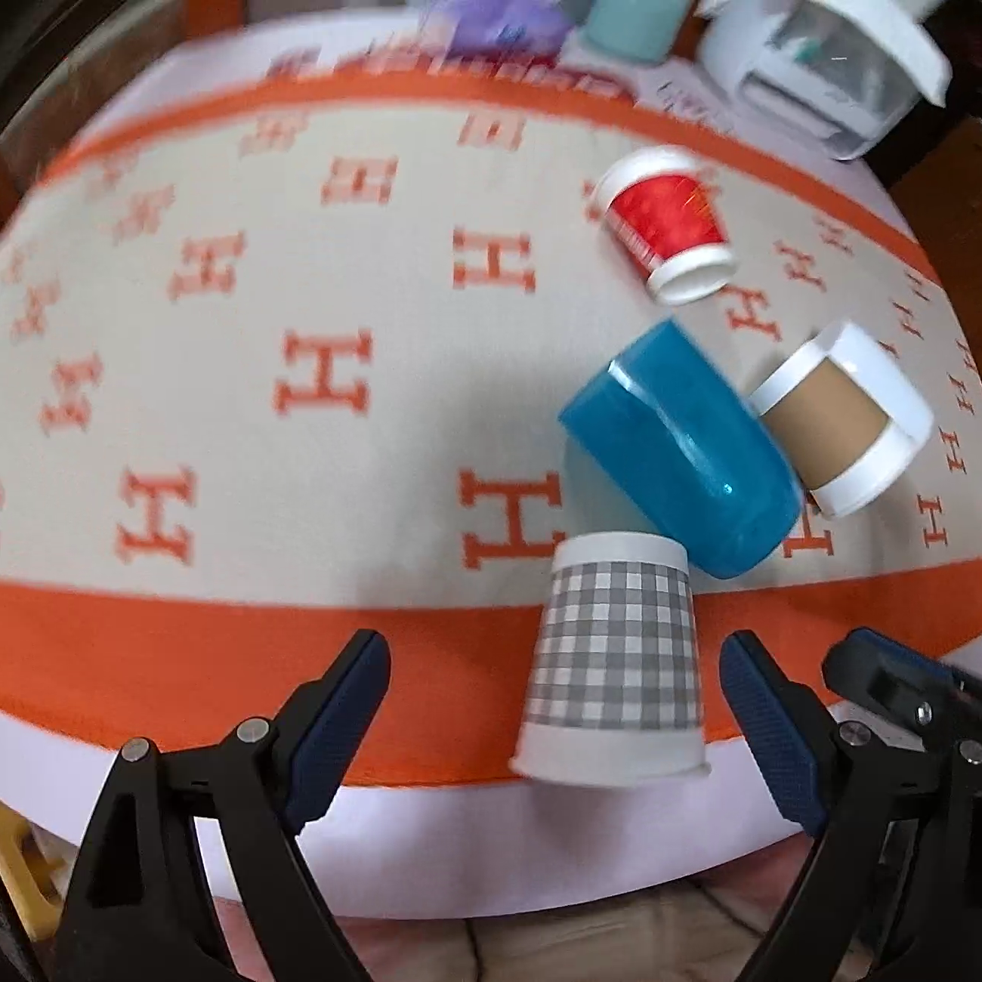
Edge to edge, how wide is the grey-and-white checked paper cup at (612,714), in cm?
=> 6
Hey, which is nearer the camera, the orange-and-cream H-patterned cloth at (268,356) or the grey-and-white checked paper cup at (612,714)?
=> grey-and-white checked paper cup
